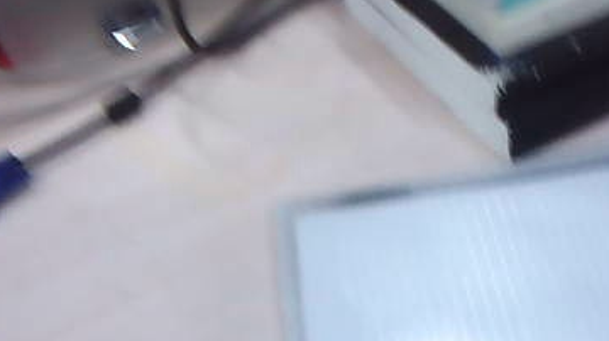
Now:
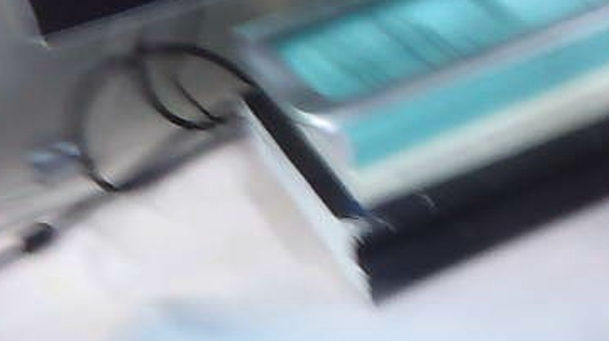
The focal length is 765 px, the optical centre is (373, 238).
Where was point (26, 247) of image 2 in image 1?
[109, 117]
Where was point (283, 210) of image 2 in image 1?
[390, 71]
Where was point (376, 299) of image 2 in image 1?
[516, 160]
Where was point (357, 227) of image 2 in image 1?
[501, 75]
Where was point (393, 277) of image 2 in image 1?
[537, 134]
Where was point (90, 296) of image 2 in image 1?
[193, 166]
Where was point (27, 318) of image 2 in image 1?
[128, 191]
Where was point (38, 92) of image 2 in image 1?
out of view
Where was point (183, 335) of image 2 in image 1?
[306, 203]
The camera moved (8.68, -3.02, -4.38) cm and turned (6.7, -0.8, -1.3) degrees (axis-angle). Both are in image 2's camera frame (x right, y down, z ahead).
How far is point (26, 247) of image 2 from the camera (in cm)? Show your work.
Match in image 1: (109, 117)
Lens distortion: small
Corrected for the turn = (109, 117) rotated by (-6.7, 0.8, 1.3) degrees = (126, 202)
Shift in x = 126 - 26 = 100 px
Pixels from centre = 126 - 373 = -247 px
Depth = (focal length × move right - pixels from centre × move ahead) / shift = (765 × 8.68 - (-247) × (-4.38)) / 100 = (6640.2 - 1081.86) / 100 = 5558.34 / 100 = 55.6 cm
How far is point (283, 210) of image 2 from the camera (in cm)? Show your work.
Match in image 1: (390, 71)
Lens distortion: small
Corrected for the turn = (390, 71) rotated by (-6.7, 0.8, 1.3) degrees = (403, 163)
Shift in x = 403 - 283 = 120 px
Pixels from centre = 403 - 373 = 30 px
Depth = (focal length × move right - pixels from centre × move ahead) / shift = (765 × 8.68 - 30 × (-4.38)) / 120 = (6640.2 - (-131.4)) / 120 = 6771.6 / 120 = 56.4 cm
